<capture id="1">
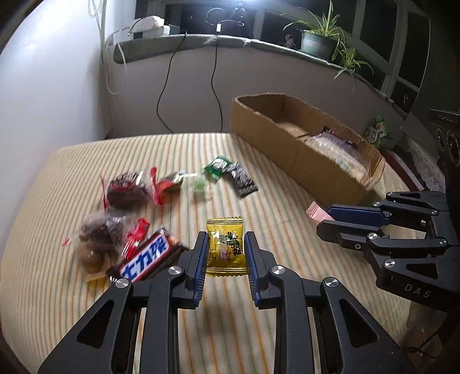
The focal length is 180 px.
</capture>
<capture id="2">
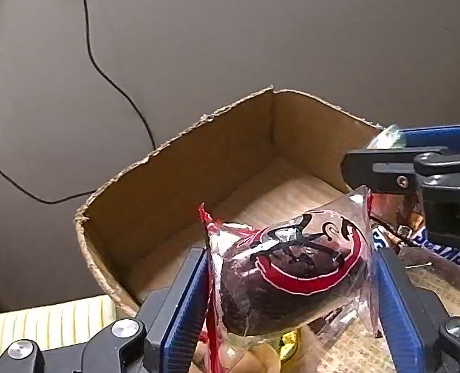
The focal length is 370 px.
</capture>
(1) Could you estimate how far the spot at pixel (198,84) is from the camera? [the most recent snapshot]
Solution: From where the picture was taken, the spot at pixel (198,84) is about 48.0 centimeters away.
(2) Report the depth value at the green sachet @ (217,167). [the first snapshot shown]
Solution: The scene depth at the green sachet @ (217,167) is 23.4 centimeters.
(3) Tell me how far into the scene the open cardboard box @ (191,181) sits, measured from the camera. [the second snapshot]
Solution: The estimated depth of the open cardboard box @ (191,181) from the camera is 24.2 centimeters.
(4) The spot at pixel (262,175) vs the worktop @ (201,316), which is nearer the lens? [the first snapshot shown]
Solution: Of the spot at pixel (262,175) and the worktop @ (201,316), the shallower in depth is the worktop @ (201,316).
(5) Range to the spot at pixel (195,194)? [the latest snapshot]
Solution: The spot at pixel (195,194) sits 24.8 centimeters from the camera.
